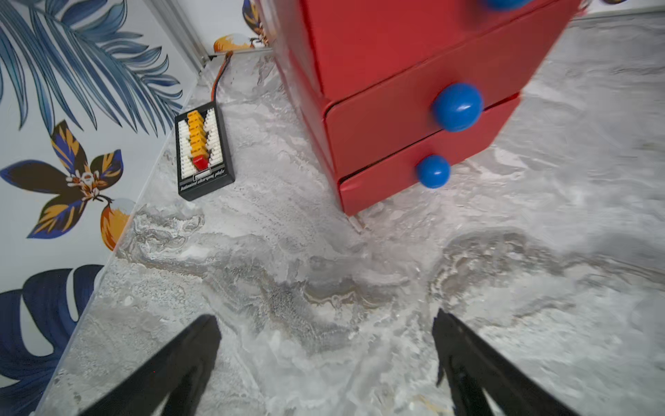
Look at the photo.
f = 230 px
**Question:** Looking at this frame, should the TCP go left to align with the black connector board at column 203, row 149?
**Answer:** Yes

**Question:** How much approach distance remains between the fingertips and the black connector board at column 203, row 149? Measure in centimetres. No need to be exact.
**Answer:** Approx. 25 centimetres

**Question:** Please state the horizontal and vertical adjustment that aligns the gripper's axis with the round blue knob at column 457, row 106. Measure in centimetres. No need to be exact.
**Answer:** 9 centimetres right, 7 centimetres up

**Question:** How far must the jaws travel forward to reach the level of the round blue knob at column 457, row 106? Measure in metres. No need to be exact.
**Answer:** Approx. 0.10 metres

